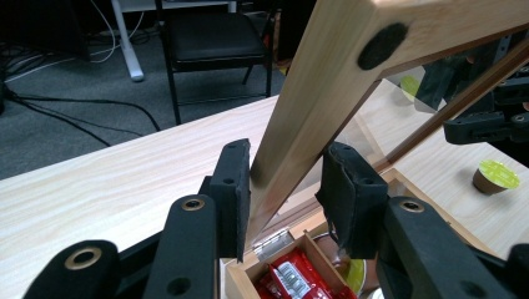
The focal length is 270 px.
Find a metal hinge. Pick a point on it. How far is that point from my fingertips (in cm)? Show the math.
Where the fingertips would meet: at (287, 167), depth ≈ 11.4 cm
Metal hinge: at (280, 239), depth ≈ 24.9 cm
Ahead = object depth - fingertip depth = 24.9 - 11.4 = 13.5 cm
Right of the fingertips ≈ 0.5 cm
Down from the fingertips ≈ 7.5 cm
Straight-line distance = sqrt(ahead^2 + right^2 + down^2) = sqrt(13.5^2 + 0.5^2 + 7.5^2) = 15.5 cm
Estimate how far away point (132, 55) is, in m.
1.645
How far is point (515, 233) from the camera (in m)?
0.365
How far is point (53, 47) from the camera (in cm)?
146.3
